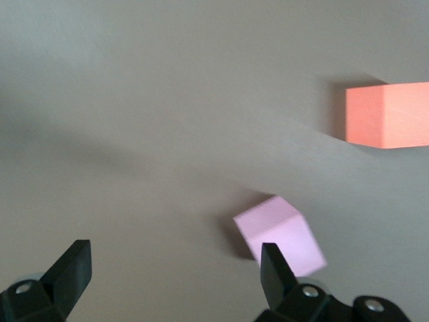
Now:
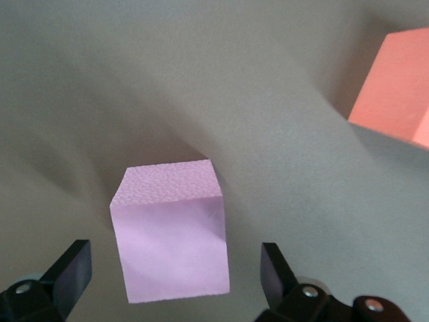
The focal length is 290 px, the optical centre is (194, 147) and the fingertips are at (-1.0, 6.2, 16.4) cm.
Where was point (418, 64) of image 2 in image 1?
[368, 107]
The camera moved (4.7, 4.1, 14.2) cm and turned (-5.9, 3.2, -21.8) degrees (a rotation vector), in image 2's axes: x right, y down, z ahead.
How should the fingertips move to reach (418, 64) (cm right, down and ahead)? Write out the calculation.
In image 1: (368, 107)
Lens distortion: small
Corrected for the turn = (368, 107) rotated by (5.9, -3.2, 21.8) degrees = (356, 142)
Parallax in y = 142 - 64 = 78 px
Pixels from centre = 142 - 147 = -5 px
Depth = (focal length * move down - pixels from centre * move ahead) / parallax = (290 * 4.1 - (-5) * 14.2) / 78 = (1189 - (-71)) / 78 = 1260 / 78 = 16.2 cm
Right of the camera = (x - centre x) * depth / focal length = (418 - 194) * 16.2 / 290 = 12.5 cm
Down from the camera = (y - centre y) * depth / focal length = (64 - 147) * 16.2 / 290 = -4.6 cm
Offset = (right, down, depth) - fingertips = (12.5, -4.6, 16.2) - (-1.0, 6.2, 16.4) = (13.5, -10.8, -0.2) cm
Is that point where the fingertips would close? no
